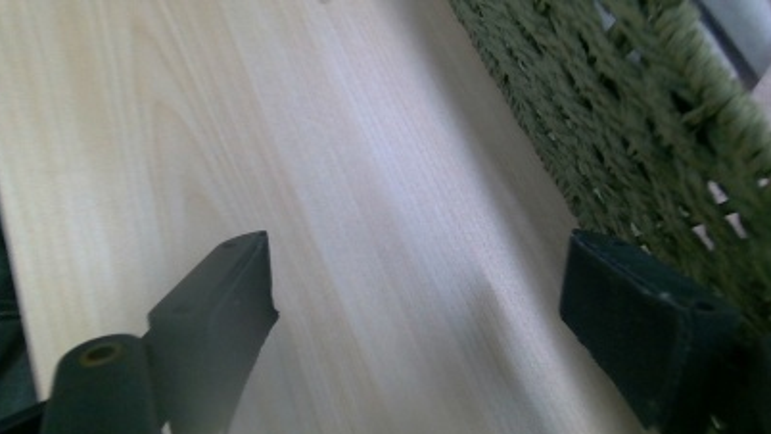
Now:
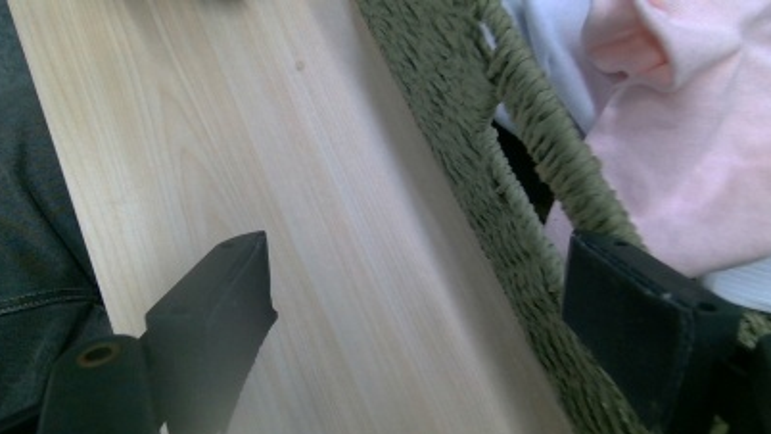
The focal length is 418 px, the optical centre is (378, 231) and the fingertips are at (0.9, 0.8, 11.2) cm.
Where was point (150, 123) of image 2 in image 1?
[115, 67]
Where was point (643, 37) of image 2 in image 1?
out of view
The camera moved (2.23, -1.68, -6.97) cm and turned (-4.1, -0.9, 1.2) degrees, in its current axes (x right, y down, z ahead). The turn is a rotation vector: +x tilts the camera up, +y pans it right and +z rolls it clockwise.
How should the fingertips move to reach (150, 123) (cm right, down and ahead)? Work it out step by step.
In image 1: (115, 67)
Lens distortion: small
Corrected for the turn = (115, 67) rotated by (4.1, 0.9, -1.2) degrees = (112, 39)
Disparity in y = 39 - 123 = -84 px
Pixels from centre = 39 - 231 = -192 px
Depth = (focal length × move down - pixels from centre × move ahead) / disparity = (418 × (-1.68) - (-192) × (-6.97)) / (-84) = (-702.24 - 1338.24) / (-84) = -2040.48 / (-84) = 24.3 cm
Right of the camera = (x - centre x) × depth / focal length = (150 - 378) × 24.3 / 418 = -13.3 cm
Down from the camera = (y - centre y) × depth / focal length = (123 - 231) × 24.3 / 418 = -6.3 cm
Offset = (right, down, depth) - fingertips = (-13.3, -6.3, 24.3) - (0.9, 0.8, 11.2) = (-14.2, -7.1, 13.1) cm
Would the fingertips close on that exact spot? no
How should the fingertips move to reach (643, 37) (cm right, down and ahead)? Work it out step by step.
In image 1: out of view, so can't triangulate
Depth ≈ 15.7 cm
Right of the camera ≈ 10.1 cm
Down from the camera ≈ -7.4 cm
Offset = (right, down, depth) - fingertips = (10.1, -7.4, 15.7) - (0.9, 0.8, 11.2) = (9.2, -8.2, 4.5) cm
Would the fingertips close on that exact spot? no
